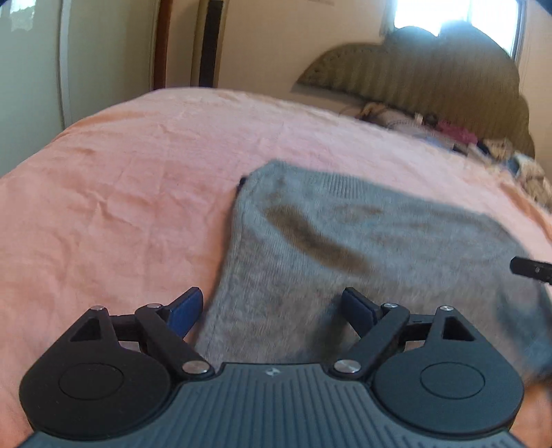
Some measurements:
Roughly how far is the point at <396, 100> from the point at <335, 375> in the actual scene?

About 148.9 cm.

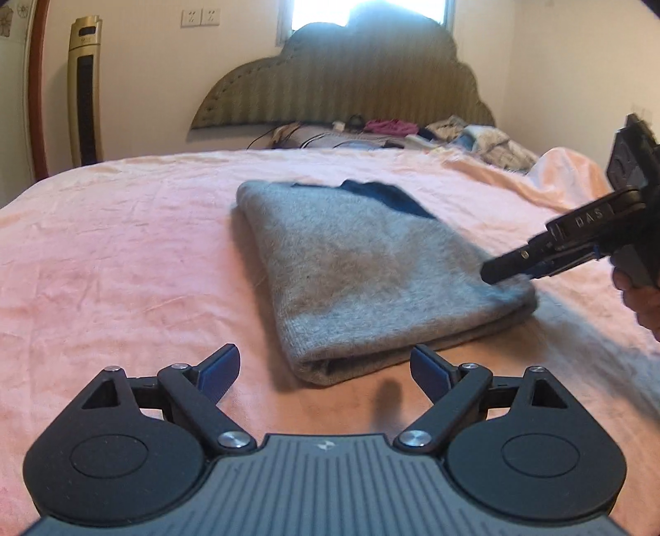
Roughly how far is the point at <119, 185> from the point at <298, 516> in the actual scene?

About 53.2 cm.

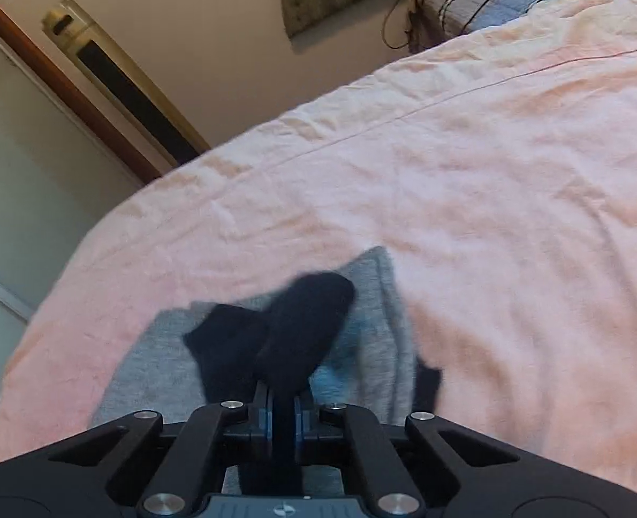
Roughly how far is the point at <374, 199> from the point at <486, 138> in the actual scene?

About 9.8 cm.

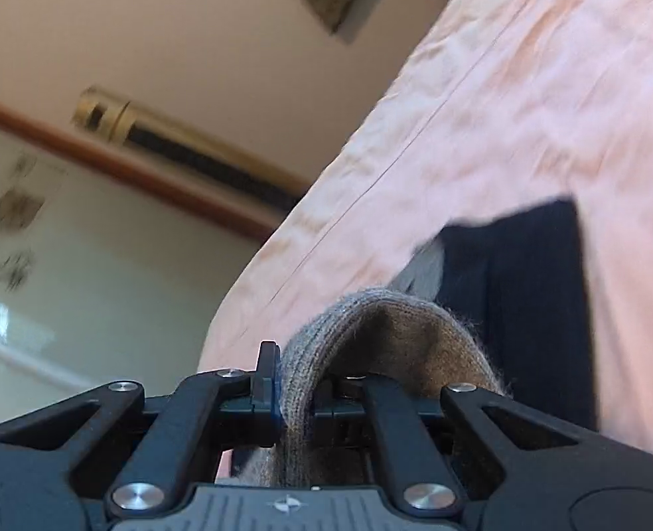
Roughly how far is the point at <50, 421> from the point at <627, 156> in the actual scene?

About 24.7 cm.

